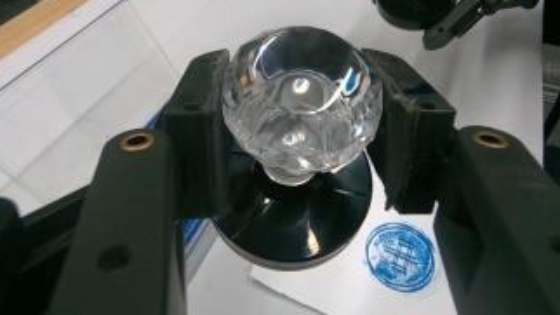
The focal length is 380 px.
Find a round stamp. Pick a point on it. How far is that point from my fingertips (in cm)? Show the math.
Where the fingertips would meet: pixel (291, 90), depth ~ 10.8 cm
Round stamp: pixel (399, 247), depth ~ 23.0 cm
Forward = object depth - fingertip depth = 23.0 - 10.8 = 12.2 cm
Right of the fingertips ~ 7.1 cm
Down from the fingertips ~ 9.1 cm
Total distance = sqrt(forward**2 + right**2 + down**2) = sqrt(12.2**2 + 7.1**2 + 9.1**2) = 16.8 cm
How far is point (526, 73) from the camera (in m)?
0.328
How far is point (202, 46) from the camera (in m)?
0.384
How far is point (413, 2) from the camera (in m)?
0.252
